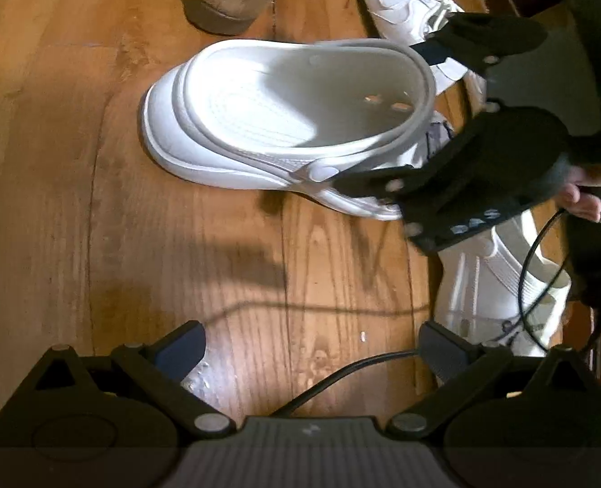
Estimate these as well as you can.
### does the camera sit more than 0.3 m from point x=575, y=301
Yes.

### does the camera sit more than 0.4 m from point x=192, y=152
No.

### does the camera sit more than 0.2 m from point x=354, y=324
Yes.

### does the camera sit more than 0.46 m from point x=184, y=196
No.

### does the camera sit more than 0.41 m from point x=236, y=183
No.

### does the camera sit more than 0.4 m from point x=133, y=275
No.

